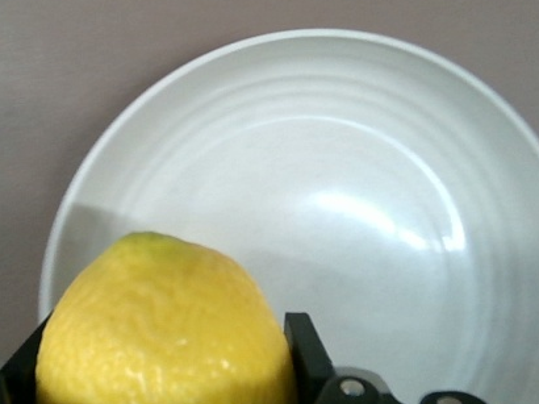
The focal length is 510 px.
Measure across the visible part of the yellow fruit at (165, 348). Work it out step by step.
True span ≈ 6.0 cm
Edges: (40, 348), (288, 348)
Span in the image = 288 - 40 = 248 px
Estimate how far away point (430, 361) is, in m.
0.197
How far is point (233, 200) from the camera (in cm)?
19.5
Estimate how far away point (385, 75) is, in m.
0.190
